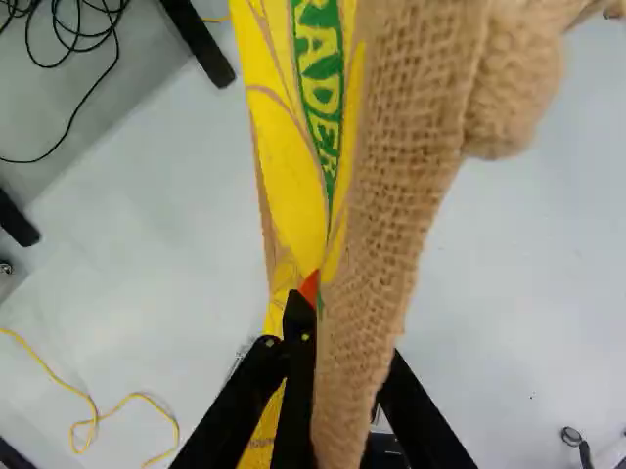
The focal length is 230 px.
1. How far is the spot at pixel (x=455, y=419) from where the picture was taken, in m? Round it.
1.00 m.
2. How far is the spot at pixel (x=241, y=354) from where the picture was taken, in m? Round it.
0.92 m.
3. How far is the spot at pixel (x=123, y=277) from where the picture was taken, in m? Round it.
0.84 m.
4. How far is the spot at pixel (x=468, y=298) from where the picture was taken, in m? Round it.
0.86 m.
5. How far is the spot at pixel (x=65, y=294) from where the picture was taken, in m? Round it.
0.86 m.
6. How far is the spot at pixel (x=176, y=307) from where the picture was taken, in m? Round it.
0.87 m.
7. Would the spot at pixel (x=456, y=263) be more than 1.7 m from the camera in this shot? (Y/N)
N.
